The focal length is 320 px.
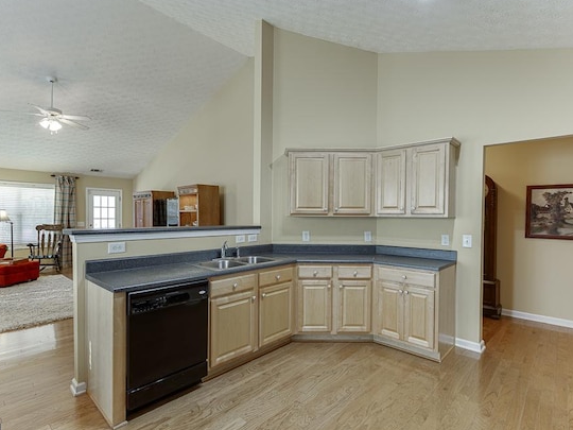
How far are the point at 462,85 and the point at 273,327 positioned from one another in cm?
308

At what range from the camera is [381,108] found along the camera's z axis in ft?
12.9

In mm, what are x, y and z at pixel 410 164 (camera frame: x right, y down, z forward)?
(1257, -519, 3380)

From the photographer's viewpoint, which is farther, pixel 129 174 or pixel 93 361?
pixel 129 174

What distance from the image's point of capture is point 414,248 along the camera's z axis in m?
3.66

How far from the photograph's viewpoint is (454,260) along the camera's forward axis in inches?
133

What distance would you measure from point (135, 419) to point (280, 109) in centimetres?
340

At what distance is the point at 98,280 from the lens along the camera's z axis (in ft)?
7.04

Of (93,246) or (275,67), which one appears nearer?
(93,246)

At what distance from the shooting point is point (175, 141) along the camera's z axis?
22.1 feet

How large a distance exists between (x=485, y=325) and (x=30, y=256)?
8414mm

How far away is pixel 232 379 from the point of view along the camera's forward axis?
2.62m

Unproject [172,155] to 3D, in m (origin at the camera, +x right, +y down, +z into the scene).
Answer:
(-2.44, -1.27, 6.83)

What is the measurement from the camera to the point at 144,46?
4.44 m

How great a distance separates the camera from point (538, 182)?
418 centimetres

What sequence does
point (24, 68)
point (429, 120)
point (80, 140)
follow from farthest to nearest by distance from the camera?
point (80, 140)
point (24, 68)
point (429, 120)

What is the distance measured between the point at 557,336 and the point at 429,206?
2131mm

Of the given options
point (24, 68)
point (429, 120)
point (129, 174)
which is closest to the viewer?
point (429, 120)

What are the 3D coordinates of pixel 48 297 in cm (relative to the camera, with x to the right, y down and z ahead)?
(-365, 126, 479)

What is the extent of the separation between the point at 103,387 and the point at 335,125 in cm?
342

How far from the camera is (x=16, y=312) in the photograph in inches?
160

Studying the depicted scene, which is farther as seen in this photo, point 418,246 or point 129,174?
point 129,174

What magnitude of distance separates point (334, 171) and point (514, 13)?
6.26 feet
